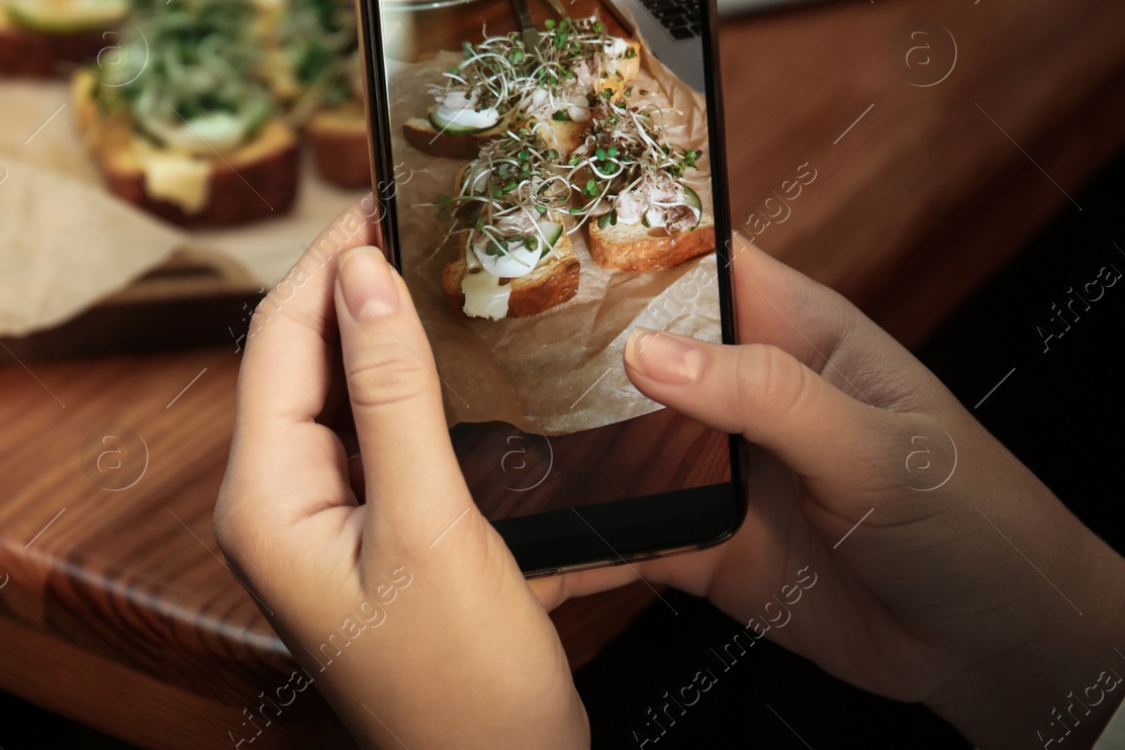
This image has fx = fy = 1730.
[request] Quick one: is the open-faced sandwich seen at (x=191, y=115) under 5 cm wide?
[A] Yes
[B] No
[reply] B
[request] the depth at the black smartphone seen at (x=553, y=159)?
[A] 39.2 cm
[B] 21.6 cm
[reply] A
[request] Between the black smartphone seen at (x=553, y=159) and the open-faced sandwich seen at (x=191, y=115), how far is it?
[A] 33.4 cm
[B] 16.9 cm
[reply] B
